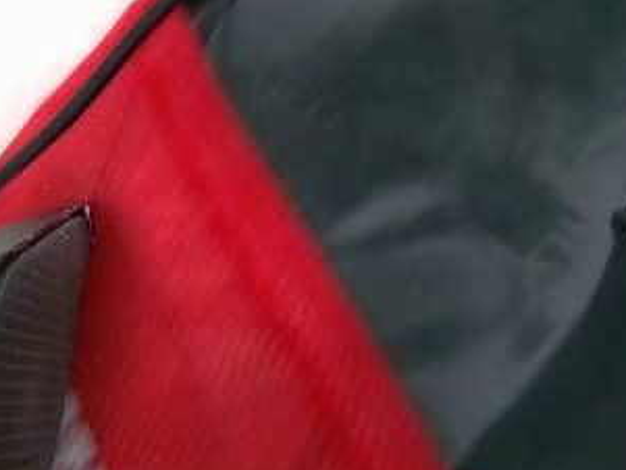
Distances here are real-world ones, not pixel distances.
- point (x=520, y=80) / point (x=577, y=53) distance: 1.0 cm
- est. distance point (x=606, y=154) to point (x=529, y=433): 3.9 cm
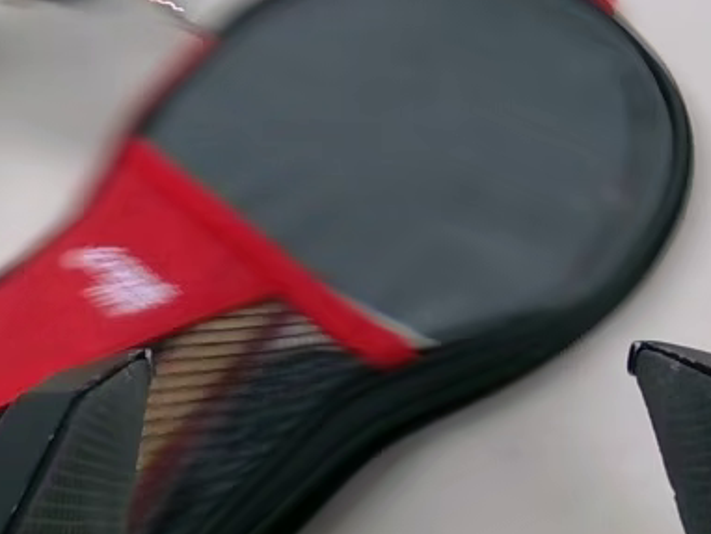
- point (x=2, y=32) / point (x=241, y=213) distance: 15.8 cm
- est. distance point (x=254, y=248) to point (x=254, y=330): 2.9 cm
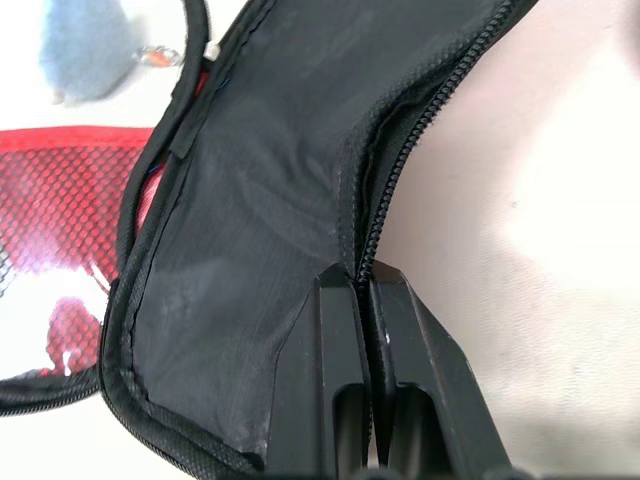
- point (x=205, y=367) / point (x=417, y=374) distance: 8.1 cm
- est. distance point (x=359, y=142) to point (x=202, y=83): 13.2 cm
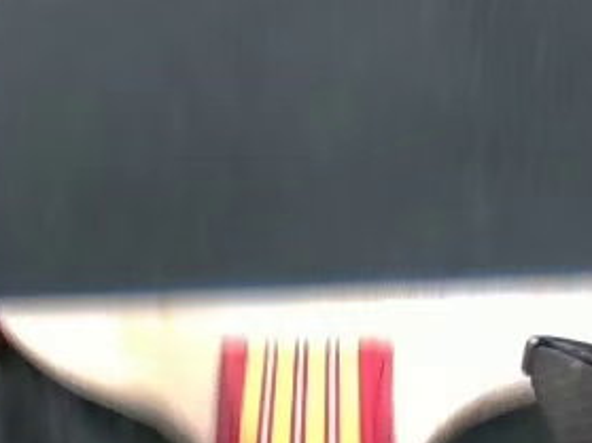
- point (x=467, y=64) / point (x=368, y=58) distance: 2.0 cm
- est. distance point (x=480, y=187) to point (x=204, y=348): 5.8 cm
